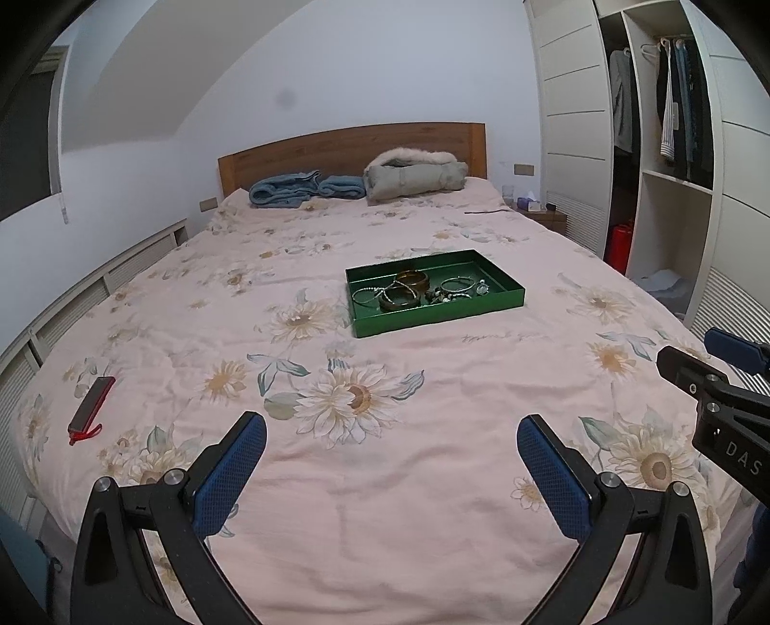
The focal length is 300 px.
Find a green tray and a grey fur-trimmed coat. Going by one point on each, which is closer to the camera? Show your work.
Green tray: at (509, 294), depth ~ 47.4 cm
Grey fur-trimmed coat: at (415, 177), depth ~ 135.7 cm
Comparison: 47.4 < 135.7
Answer: green tray
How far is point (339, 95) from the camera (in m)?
1.475
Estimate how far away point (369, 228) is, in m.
1.028
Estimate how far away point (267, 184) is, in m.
1.442
